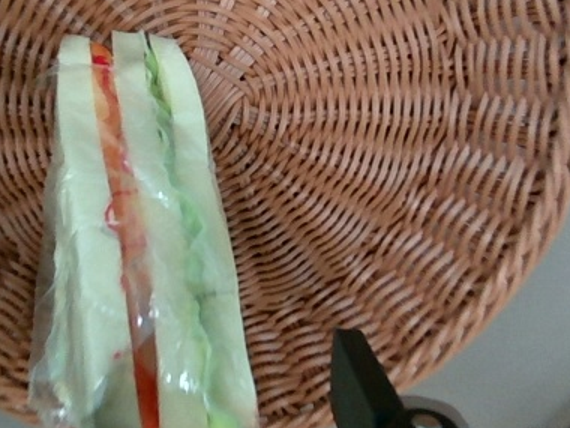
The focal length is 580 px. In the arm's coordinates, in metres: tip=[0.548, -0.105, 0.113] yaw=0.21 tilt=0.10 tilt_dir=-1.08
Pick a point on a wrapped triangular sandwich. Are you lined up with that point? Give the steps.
Wrapped triangular sandwich: pixel (146, 280)
Where the gripper would land: (165, 338)
Error right in the image ~ -0.006 m
Error up in the image ~ 0.015 m
Image right, in the arm's axes = (cos(yaw), sin(yaw)) = (cos(0.21), sin(0.21)) = (0.978, 0.208)
Image up, in the arm's axes = (-sin(yaw), cos(yaw)) = (-0.208, 0.978)
Move = error right * image right + error up * image up = -0.006 * (0.978, 0.208) + 0.015 * (-0.208, 0.978) = (-0.009, 0.013) m
Goal = tip + move = (0.548, -0.105) + (-0.009, 0.013) = (0.539, -0.092) m
Distance to move = sqrt((-0.009)**2 + 0.013**2) = 0.016 m
Lined up (within 0.02 m)? 0.016 < 0.02, so yes
